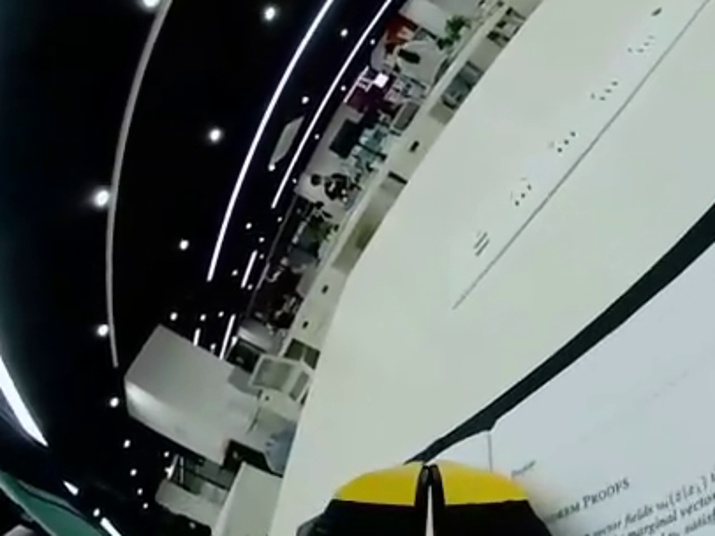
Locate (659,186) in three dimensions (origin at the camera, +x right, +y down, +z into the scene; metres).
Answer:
(0.102, -0.032, 0.096)

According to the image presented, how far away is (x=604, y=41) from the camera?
190 millimetres

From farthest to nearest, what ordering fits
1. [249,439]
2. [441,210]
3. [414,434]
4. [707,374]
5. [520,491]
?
1. [249,439]
2. [441,210]
3. [414,434]
4. [520,491]
5. [707,374]

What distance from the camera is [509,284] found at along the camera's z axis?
0.169 m

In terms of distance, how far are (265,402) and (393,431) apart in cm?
336.0

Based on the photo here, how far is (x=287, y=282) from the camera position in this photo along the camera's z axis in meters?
4.995

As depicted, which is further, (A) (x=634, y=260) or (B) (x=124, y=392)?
(B) (x=124, y=392)

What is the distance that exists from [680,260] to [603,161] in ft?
0.266

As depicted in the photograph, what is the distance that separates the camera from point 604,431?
0.069 m

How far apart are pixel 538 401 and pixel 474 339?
2.96 inches

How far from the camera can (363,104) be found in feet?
15.151

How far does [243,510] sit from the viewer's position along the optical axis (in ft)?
5.226

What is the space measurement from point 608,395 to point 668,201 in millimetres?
69

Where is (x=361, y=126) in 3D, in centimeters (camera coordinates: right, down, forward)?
(0.7, -211.5, 529.4)

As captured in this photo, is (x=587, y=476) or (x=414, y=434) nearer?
(x=587, y=476)

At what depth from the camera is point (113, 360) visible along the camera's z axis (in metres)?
3.748

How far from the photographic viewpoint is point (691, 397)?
5.0 cm

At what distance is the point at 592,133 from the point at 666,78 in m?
0.054

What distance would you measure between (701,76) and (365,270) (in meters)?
0.629

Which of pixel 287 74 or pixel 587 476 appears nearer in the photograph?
pixel 587 476

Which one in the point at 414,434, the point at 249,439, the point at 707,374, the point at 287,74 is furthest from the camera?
the point at 287,74

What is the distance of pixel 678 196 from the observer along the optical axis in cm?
8.5

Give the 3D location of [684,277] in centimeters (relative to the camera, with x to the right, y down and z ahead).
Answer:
(8.1, 0.0, 6.7)
